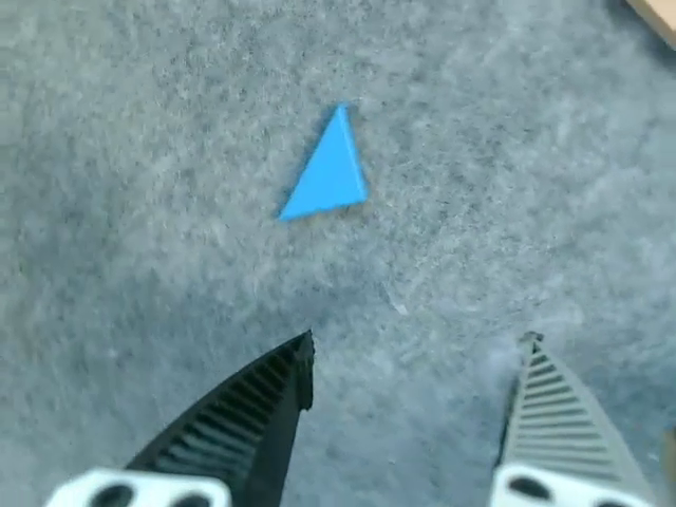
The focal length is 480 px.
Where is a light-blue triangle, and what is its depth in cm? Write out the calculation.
Pixel: (332, 182)
Opposite edges: (310, 160), (367, 190)
Size in the image = √((367 - 310)² + (190 - 160)²) = 64 px
Actual size ≈ 2.3 cm
Depth = focal length × actual size / size in the image = 480 × 2.3 / 64 = 17.2 cm
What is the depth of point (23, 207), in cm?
21.7
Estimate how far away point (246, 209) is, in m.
0.192
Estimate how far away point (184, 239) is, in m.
0.204
